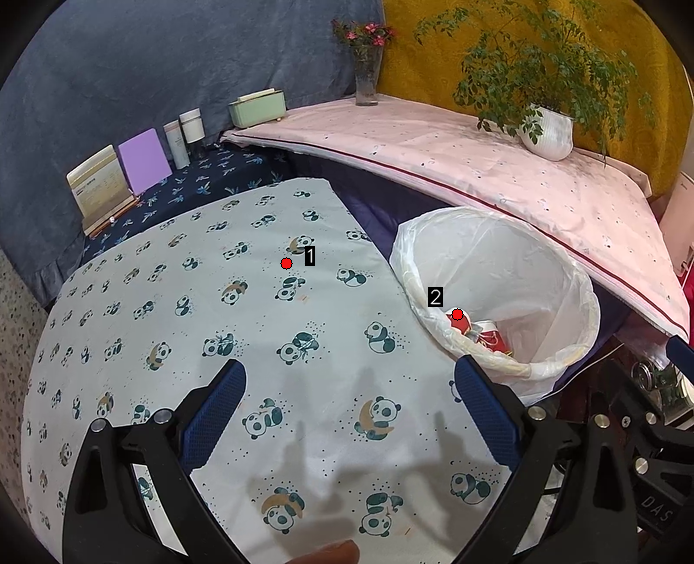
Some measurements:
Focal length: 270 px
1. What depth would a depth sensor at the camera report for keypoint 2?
About 38.4 cm
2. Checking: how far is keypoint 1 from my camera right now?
About 30.6 cm
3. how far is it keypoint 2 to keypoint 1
About 26.1 cm
